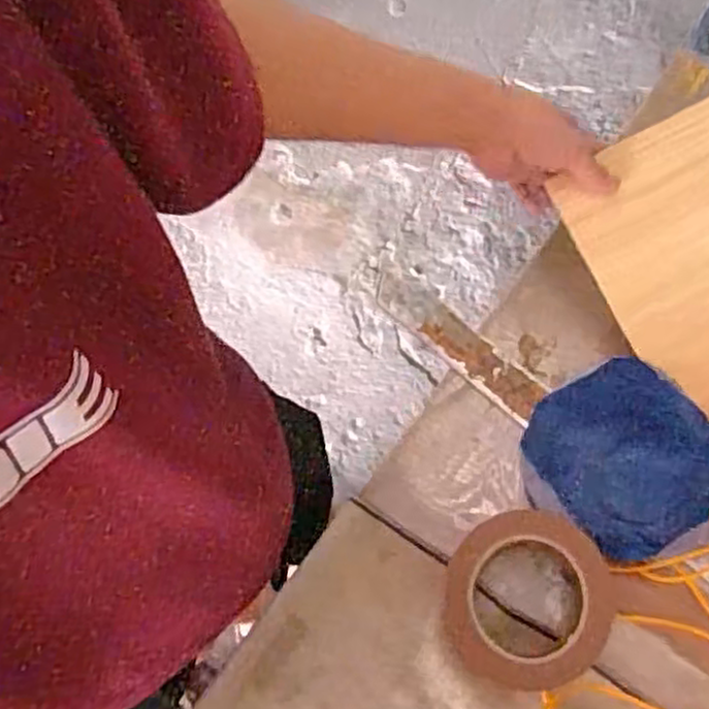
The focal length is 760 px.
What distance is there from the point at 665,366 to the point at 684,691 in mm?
236

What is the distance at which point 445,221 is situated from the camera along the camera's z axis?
1.542m

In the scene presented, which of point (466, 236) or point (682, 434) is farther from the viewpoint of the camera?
point (466, 236)

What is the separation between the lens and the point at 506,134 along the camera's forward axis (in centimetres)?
51.3

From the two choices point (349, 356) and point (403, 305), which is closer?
point (403, 305)

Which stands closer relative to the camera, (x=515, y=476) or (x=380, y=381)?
(x=515, y=476)

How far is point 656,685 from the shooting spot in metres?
0.523

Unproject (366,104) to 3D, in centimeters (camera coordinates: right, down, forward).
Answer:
(1.0, -16.9, 50.6)

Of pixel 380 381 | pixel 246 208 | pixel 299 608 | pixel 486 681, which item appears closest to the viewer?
pixel 486 681

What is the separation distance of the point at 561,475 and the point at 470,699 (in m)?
0.170

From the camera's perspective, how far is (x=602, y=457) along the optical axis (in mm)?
568

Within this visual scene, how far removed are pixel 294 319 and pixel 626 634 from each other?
104.2 cm

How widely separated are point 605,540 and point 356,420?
0.908 m

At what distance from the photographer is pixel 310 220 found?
158.3cm

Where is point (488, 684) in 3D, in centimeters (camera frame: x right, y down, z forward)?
(9.7, 23.0, 53.6)

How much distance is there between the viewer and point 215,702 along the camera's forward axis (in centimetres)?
57.5

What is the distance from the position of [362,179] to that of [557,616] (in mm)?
1210

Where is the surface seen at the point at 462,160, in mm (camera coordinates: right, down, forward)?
(234, -413, 1567)

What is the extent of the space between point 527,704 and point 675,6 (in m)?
1.664

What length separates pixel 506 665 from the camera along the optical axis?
1.753 feet

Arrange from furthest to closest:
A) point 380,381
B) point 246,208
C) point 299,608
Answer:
point 246,208 → point 380,381 → point 299,608

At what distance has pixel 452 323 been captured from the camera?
635 mm

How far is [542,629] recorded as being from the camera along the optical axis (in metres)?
0.545
